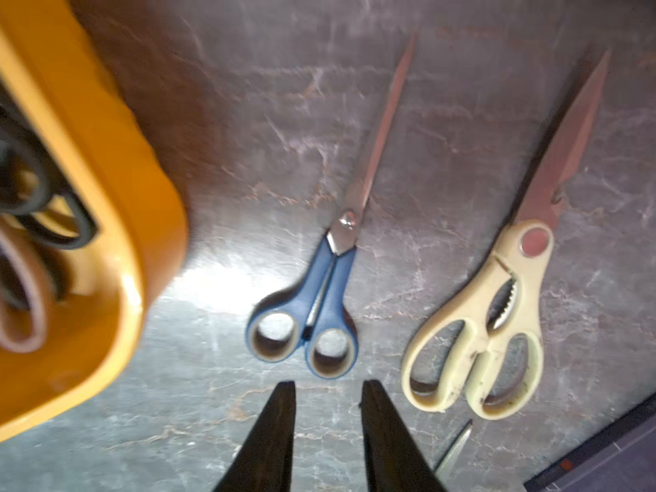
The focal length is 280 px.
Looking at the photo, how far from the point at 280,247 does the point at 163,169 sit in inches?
2.68

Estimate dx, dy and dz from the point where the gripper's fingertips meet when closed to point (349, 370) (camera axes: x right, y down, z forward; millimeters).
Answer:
(13, 20, 70)

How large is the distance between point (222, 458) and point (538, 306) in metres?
0.228

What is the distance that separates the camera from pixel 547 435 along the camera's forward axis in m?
0.203

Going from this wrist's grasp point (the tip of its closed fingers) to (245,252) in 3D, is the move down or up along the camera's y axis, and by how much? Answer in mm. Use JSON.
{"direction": "up", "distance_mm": 46}

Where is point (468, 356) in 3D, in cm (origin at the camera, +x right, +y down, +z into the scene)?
(8.2, 6.0, 16.3)

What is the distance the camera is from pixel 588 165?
5.81 inches

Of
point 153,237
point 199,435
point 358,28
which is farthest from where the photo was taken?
point 199,435

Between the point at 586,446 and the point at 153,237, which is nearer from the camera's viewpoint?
the point at 153,237

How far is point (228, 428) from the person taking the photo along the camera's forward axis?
0.186 m

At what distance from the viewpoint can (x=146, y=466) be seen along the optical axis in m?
0.192

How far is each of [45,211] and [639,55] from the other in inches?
11.76

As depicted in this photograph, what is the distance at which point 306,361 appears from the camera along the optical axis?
0.537 feet

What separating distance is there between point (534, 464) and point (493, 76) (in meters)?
0.253

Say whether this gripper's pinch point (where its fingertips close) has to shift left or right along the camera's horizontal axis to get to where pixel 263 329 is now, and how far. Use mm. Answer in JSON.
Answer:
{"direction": "left", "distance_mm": 38}

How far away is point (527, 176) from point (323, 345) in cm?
14.4

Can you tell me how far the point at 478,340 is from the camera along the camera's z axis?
0.528 ft

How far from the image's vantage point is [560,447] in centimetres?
20.8

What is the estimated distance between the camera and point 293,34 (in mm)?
122

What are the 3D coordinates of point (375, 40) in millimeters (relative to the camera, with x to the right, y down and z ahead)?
(21, -87, 125)

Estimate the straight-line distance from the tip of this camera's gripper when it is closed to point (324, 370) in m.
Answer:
0.076

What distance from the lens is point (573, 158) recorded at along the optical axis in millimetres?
138

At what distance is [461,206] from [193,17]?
0.153m

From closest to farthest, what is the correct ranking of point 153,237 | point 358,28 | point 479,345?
point 153,237 → point 358,28 → point 479,345

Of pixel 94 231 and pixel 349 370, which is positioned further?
pixel 349 370

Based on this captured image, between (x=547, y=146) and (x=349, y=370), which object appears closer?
(x=547, y=146)

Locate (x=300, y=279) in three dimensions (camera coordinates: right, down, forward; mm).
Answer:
(-16, 18, 157)
